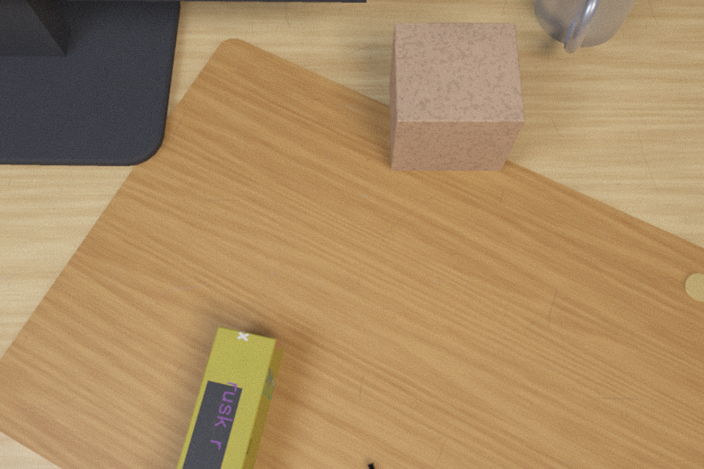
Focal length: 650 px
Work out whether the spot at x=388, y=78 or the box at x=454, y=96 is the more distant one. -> The spot at x=388, y=78.
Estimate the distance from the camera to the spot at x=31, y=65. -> Around 50.8 cm.
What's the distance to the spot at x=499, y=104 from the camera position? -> Around 41.9 cm.
